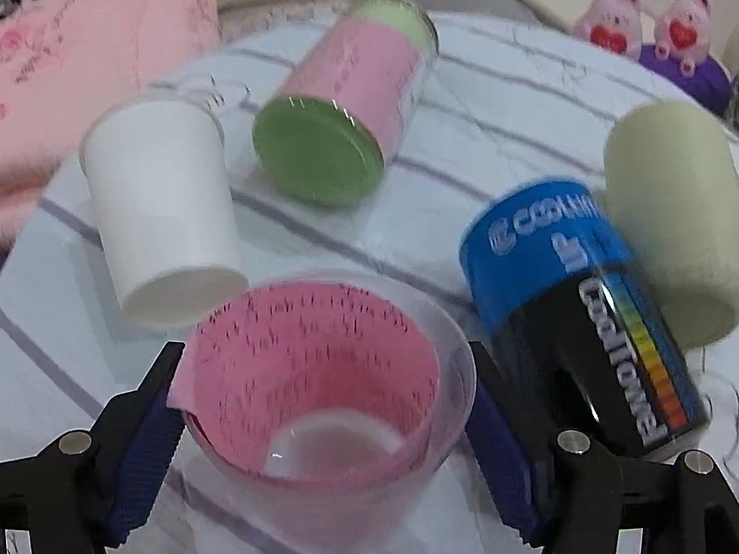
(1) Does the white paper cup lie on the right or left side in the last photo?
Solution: Left
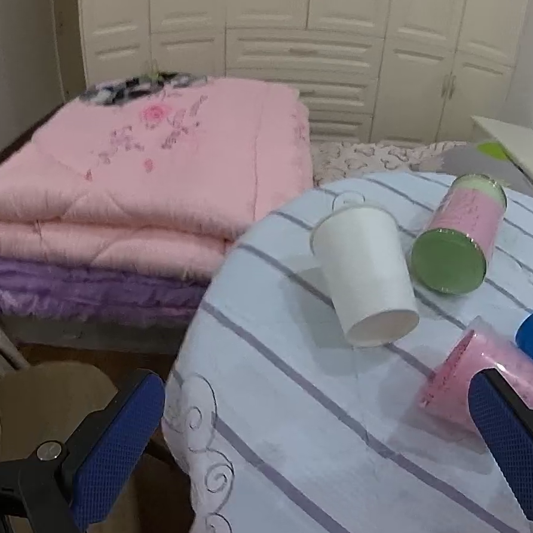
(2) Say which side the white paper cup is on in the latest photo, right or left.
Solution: Right
